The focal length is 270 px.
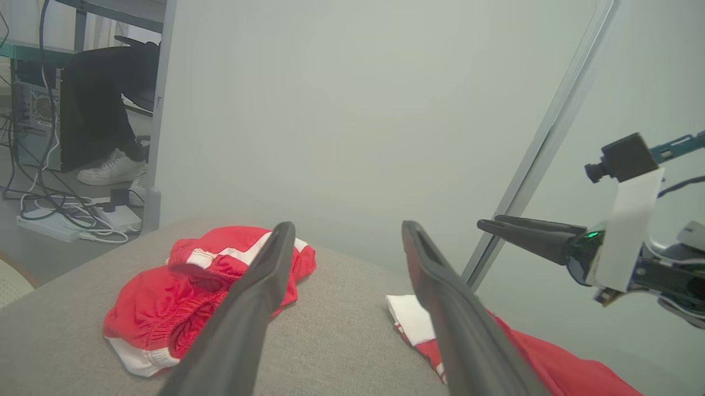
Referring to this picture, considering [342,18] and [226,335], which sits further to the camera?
[342,18]

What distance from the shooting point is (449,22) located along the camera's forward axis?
0.617 meters

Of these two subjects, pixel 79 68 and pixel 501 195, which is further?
pixel 79 68

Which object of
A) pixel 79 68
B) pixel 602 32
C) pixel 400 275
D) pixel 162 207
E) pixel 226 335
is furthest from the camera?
pixel 79 68

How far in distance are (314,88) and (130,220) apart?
892mm

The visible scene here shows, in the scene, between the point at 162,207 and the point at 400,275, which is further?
the point at 162,207

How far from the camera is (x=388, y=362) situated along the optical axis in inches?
11.64

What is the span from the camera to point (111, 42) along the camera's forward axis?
1387 mm

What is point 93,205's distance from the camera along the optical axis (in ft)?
3.227

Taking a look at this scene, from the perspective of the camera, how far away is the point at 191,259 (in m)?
0.266

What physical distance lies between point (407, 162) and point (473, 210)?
22.9cm

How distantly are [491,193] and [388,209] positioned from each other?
0.278 meters

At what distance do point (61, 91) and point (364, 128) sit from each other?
49.47 inches

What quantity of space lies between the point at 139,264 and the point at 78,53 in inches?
46.85

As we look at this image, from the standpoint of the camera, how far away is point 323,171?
0.740 meters

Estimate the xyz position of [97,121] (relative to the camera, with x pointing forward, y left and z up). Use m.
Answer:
(1.182, 1.173, 0.410)

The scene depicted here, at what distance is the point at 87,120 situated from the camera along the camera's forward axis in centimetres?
114.7

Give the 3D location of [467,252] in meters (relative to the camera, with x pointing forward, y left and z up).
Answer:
(0.784, -0.330, -0.123)

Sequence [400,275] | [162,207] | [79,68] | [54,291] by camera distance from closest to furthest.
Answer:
[54,291] → [400,275] → [162,207] → [79,68]

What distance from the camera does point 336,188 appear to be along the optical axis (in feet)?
2.463

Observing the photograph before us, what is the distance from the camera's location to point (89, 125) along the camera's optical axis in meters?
1.163

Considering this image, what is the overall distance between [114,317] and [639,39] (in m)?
1.077

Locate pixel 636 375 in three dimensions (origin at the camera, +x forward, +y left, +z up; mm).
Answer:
(441, -497, -290)
